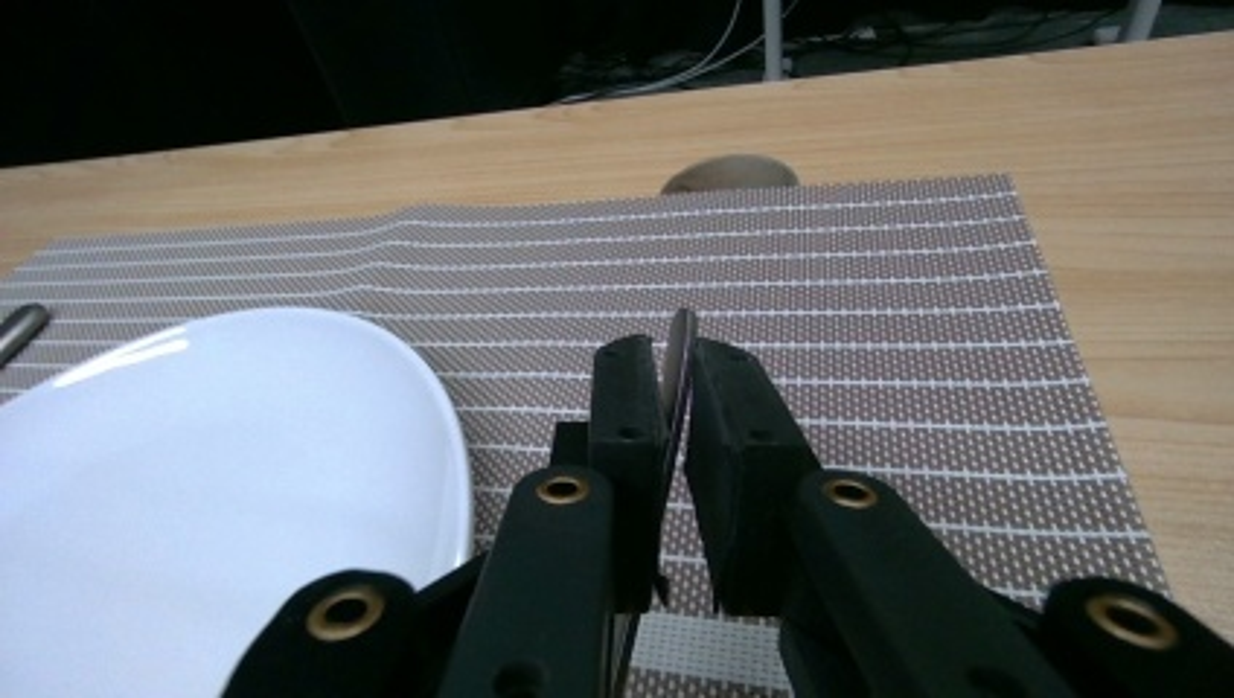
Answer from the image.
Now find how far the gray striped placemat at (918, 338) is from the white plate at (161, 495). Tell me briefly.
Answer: They're about 21.3 centimeters apart.
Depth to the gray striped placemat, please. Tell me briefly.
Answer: That's 16.5 centimeters.
